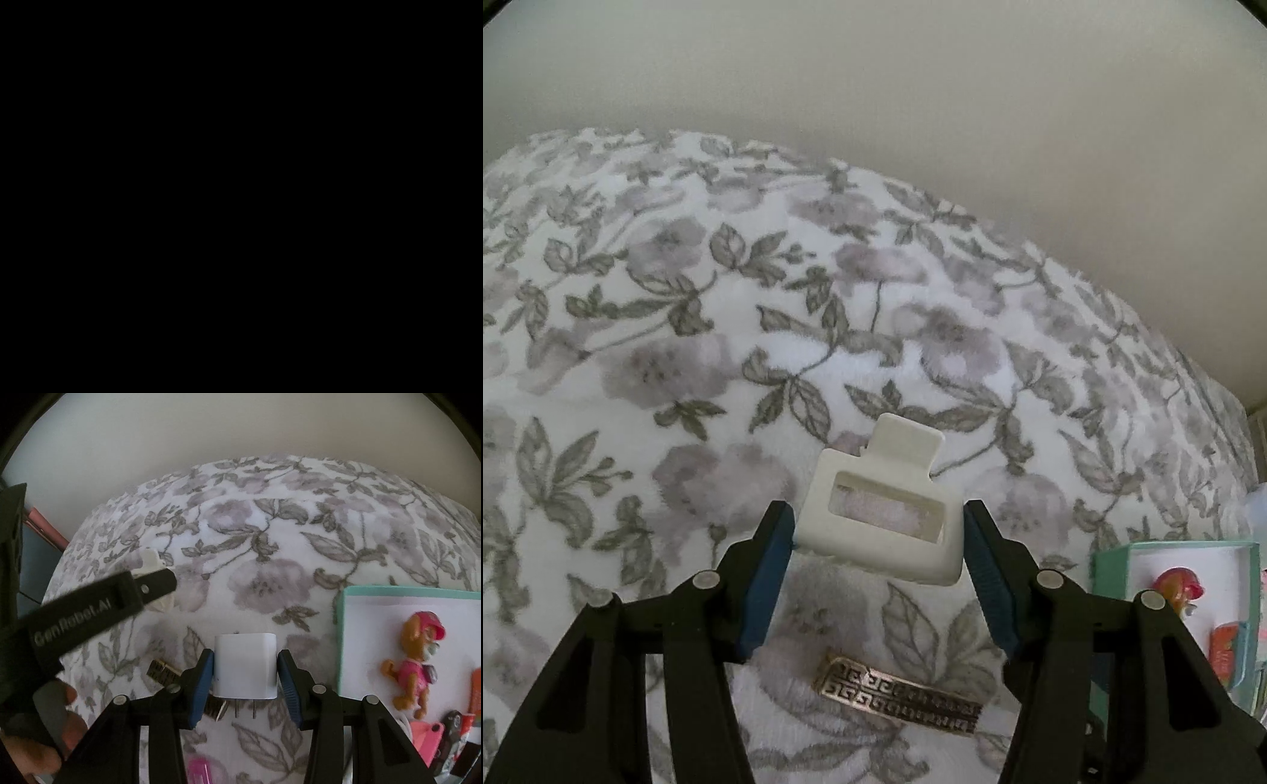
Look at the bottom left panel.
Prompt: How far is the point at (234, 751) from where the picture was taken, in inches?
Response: 4.7 in

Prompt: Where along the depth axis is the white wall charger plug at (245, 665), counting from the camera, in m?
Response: 0.104 m

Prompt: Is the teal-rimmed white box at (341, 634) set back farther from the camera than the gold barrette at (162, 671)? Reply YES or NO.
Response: NO

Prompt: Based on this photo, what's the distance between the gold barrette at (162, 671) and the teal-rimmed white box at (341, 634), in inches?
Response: 5.8 in

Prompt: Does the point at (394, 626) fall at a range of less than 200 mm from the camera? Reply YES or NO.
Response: YES

